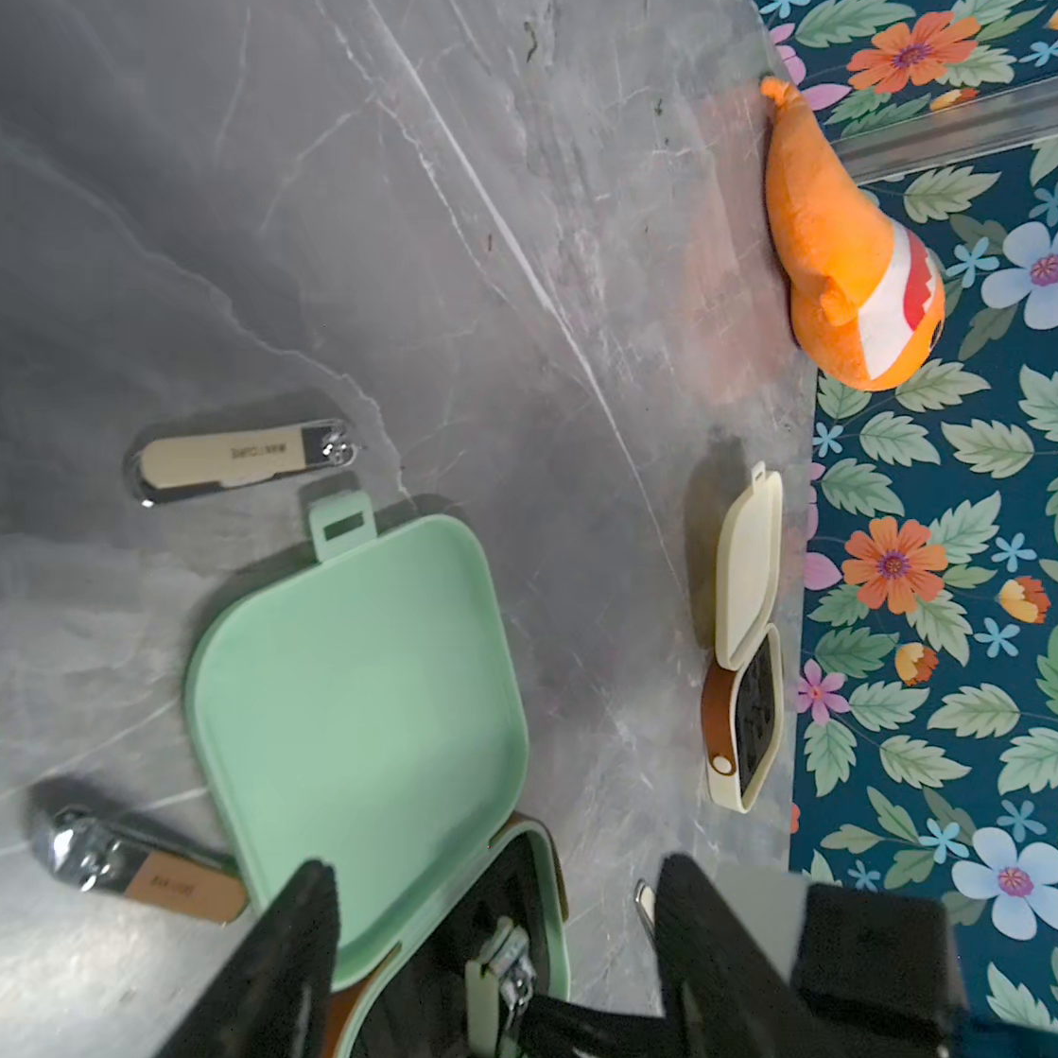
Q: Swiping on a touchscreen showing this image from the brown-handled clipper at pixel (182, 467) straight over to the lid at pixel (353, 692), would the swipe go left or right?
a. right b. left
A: a
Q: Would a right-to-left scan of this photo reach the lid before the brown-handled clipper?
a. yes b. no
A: a
